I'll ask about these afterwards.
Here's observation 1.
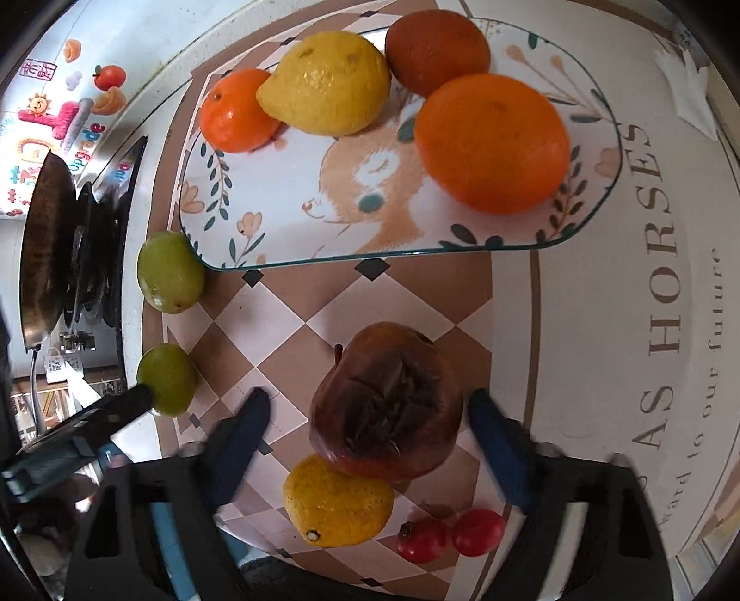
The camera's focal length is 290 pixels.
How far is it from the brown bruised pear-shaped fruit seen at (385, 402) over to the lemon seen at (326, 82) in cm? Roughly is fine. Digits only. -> 13
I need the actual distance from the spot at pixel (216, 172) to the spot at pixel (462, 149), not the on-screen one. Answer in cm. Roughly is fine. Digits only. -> 18
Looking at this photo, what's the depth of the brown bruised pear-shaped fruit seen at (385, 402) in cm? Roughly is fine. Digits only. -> 9
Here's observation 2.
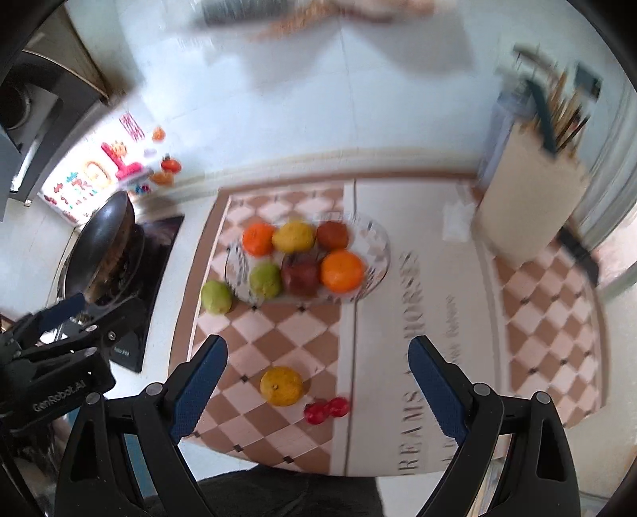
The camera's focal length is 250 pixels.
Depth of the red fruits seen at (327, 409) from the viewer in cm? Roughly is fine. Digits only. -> 30
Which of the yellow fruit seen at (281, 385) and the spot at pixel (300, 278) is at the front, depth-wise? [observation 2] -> yellow fruit seen at (281, 385)
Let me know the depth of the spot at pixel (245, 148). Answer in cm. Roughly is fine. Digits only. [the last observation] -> 47
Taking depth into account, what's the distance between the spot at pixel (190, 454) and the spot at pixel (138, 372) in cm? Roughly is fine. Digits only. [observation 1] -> 16
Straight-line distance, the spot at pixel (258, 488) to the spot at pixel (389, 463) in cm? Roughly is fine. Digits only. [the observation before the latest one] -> 17
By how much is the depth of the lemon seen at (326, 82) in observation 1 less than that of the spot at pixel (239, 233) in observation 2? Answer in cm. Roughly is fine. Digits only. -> 40
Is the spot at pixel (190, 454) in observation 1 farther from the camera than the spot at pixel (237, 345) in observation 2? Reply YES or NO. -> NO
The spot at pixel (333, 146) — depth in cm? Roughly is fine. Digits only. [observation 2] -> 47
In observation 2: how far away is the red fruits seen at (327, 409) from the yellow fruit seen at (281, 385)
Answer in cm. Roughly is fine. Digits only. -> 8
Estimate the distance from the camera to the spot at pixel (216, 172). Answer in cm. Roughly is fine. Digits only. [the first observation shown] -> 18
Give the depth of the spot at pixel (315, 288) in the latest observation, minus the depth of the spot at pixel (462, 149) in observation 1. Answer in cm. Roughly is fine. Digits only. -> 28
